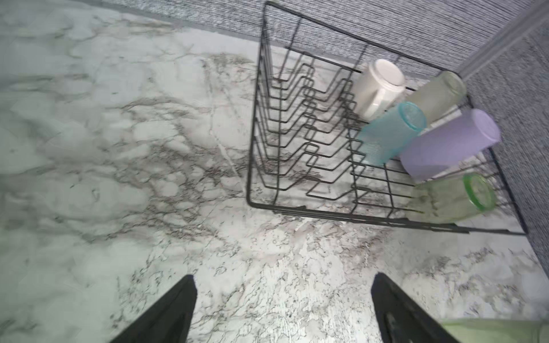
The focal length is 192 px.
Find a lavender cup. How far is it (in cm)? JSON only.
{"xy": [448, 145], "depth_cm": 33.5}
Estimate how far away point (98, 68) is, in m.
0.312
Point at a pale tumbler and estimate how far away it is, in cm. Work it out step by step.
Location: (437, 98)
Edges: (428, 82), (448, 111)
Apparent span = √((448 - 428)² + (111 - 82)²) = 35 px
True span ≈ 6.6 cm
Distance = focal length × true span / apparent span = 192 × 6.6 / 35 = 36.2 cm
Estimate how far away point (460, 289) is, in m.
0.367
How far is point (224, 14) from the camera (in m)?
0.438
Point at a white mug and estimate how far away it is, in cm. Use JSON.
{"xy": [377, 88], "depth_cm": 35.7}
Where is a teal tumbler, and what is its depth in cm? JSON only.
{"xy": [389, 133], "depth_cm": 32.5}
